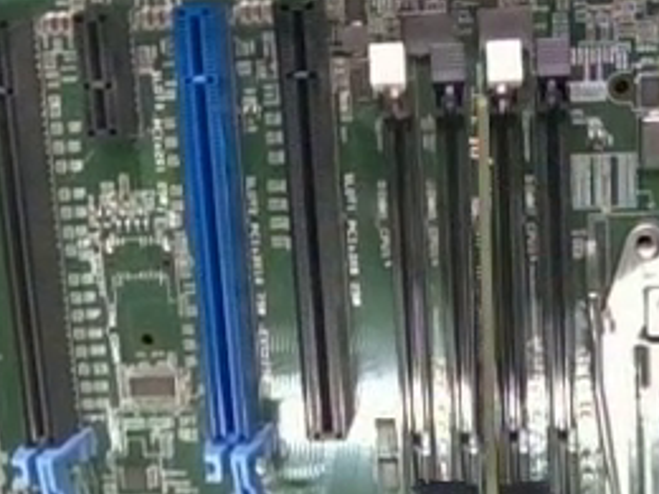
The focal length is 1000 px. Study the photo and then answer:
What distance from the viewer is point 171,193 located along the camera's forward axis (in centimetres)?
21.6

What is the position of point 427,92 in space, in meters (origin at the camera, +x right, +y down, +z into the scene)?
(0.020, -0.031, 0.200)

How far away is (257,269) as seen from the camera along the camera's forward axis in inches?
8.48

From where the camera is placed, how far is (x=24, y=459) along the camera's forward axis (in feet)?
0.711

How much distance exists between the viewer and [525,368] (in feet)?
0.683

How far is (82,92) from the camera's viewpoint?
214 mm

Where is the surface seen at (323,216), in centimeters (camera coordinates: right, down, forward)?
(-0.1, -0.6, 20.7)

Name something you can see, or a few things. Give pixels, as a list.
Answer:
- ram (492, 449)

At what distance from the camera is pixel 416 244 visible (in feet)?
0.681

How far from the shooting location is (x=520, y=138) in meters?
0.198

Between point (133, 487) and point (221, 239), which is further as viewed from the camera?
point (133, 487)

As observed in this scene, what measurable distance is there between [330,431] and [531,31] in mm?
93

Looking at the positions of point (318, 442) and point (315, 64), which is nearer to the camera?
point (315, 64)

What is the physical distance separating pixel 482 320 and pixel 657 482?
0.051 metres

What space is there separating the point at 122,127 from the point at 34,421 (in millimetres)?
66

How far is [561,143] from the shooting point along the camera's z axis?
0.198m

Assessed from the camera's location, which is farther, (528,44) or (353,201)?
(353,201)

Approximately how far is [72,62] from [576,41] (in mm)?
104
